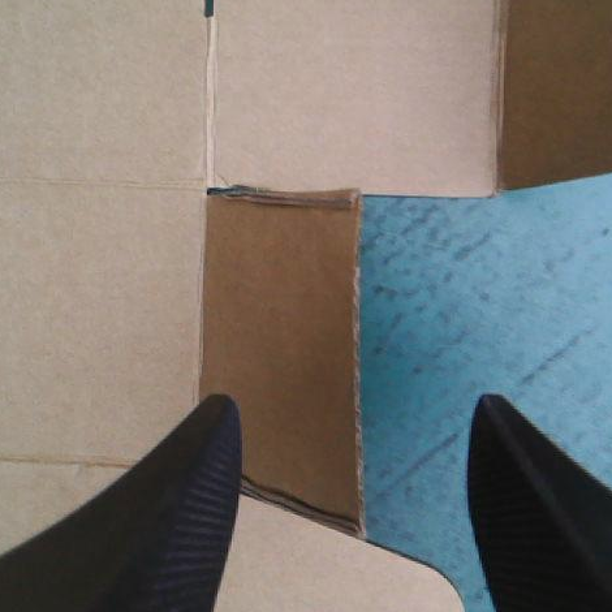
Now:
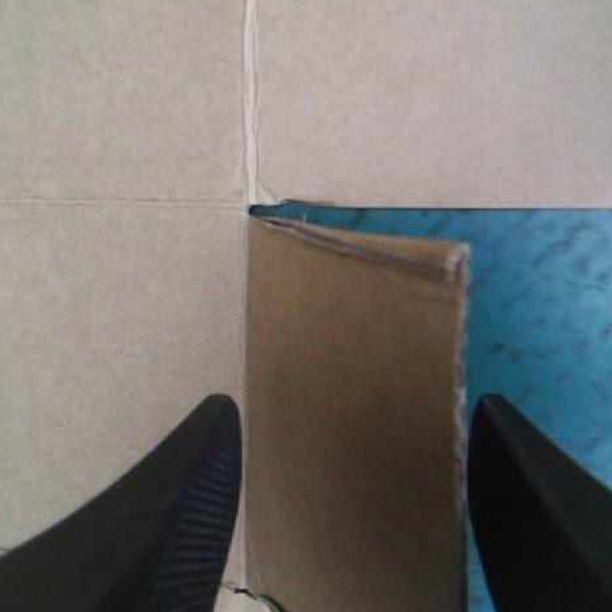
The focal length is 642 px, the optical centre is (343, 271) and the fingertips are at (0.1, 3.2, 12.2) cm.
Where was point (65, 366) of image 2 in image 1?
[56, 308]
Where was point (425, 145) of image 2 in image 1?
[332, 150]
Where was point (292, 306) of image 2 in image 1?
[244, 249]
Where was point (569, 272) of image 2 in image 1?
[425, 239]
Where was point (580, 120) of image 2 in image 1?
[431, 139]
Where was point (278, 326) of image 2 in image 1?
[231, 266]
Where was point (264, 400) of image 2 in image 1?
[218, 323]
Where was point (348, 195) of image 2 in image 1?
[279, 183]
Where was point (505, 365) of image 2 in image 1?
[384, 302]
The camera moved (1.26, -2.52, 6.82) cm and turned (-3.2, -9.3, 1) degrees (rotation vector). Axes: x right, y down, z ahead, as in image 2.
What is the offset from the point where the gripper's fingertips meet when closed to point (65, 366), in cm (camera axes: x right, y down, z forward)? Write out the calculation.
In image 1: (56, 308)
Lens distortion: small
Without the rotation = (56, 308) rotated by (3.2, 9.3, -1) degrees = (174, 275)
Shift in x = 174 - 65 = 109 px
Pixels from centre = 174 - 343 = -169 px
Depth = (focal length * move right - pixels from centre * move ahead) / shift = (642 * 1.26 - (-169) * 6.82) / 109 = (808.92 - (-1152.58)) / 109 = 1961.5 / 109 = 18.0 cm
Right of the camera = (x - centre x) * depth / focal length = (65 - 343) * 18.0 / 642 = -7.8 cm
Down from the camera = (y - centre y) * depth / focal length = (366 - 271) * 18.0 / 642 = 2.7 cm
Offset = (right, down, depth) - fingertips = (-7.8, 2.7, 18.0) - (0.1, 3.2, 12.2) = (-7.9, -0.5, 5.8) cm
Between the fingers? no
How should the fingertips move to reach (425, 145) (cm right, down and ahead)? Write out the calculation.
In image 1: (332, 150)
Lens distortion: small
Without the rotation = (332, 150) rotated by (3.2, 9.3, -1) degrees = (435, 110)
Shift in y = 110 - 145 = -35 px
Pixels from centre = 110 - 271 = -161 px
Depth = (focal length * move down - pixels from centre * move ahead) / shift = (642 * (-2.52) - (-161) * 6.82) / (-35) = (-1617.84 - (-1098.02)) / (-35) = -519.82 / (-35) = 14.9 cm
Right of the camera = (x - centre x) * depth / focal length = (425 - 343) * 14.9 / 642 = 1.9 cm
Down from the camera = (y - centre y) * depth / focal length = (145 - 271) * 14.9 / 642 = -2.9 cm
Offset = (right, down, depth) - fingertips = (1.9, -2.9, 14.9) - (0.1, 3.2, 12.2) = (1.8, -6.1, 2.7) cm
Between the fingers? no
